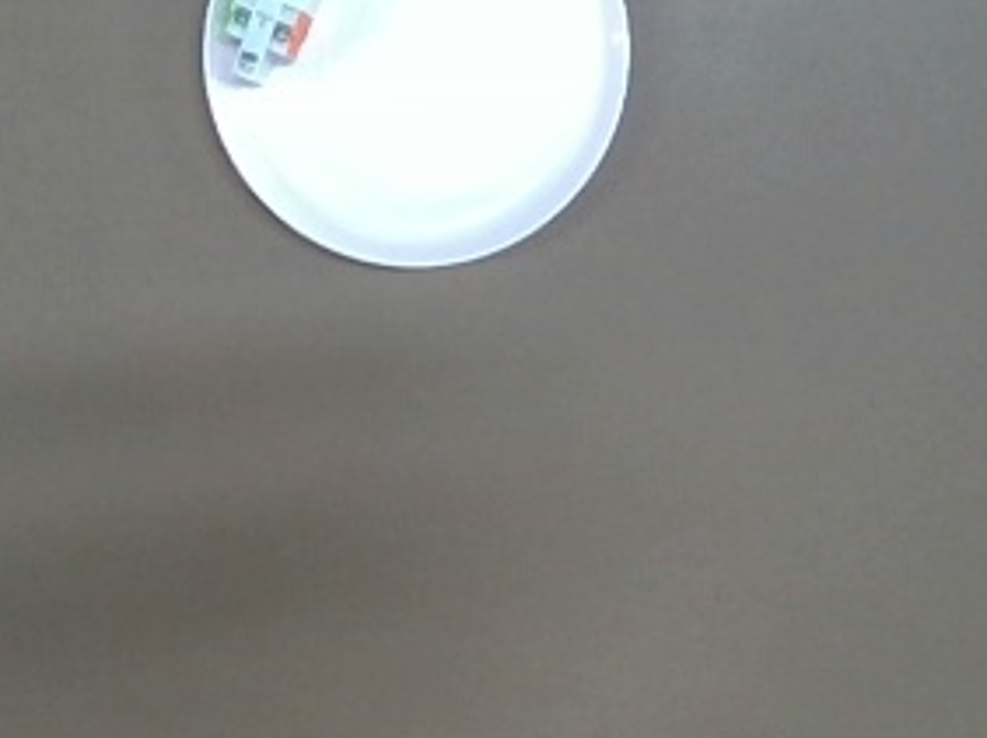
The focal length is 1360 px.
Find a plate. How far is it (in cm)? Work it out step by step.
Pixel: (449, 103)
Edges: (204, 52), (628, 52)
Apparent span = 628 - 204 = 424 px
Actual span ≈ 18.4 cm
Distance = focal length * actual span / apparent span = 1360 * 18.4 / 424 = 59.0 cm
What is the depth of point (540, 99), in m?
0.599
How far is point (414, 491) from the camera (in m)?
0.623
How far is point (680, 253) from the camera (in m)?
0.608
